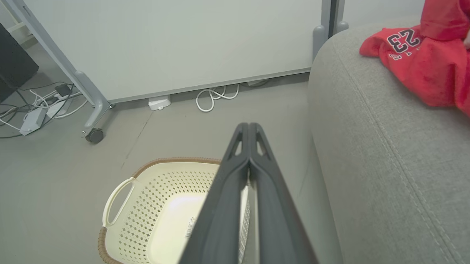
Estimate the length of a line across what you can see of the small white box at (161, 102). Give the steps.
True span ~ 9.6 cm
Endpoints: (148, 105), (170, 101)
Span in pixels = sqrt((170 - 148)**2 + (105 - 101)**2) = 22 px
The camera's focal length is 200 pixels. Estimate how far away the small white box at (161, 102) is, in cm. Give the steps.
Depth = focal length * true span / span in pixels = 200 * 9.6 / 22 = 87.3 cm
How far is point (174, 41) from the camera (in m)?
0.72
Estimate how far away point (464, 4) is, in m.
0.19
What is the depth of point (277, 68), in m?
0.81
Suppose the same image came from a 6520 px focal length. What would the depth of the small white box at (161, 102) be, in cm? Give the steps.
Depth = focal length * true span / span in pixels = 6520 * 9.6 / 22 = 2845.1 cm
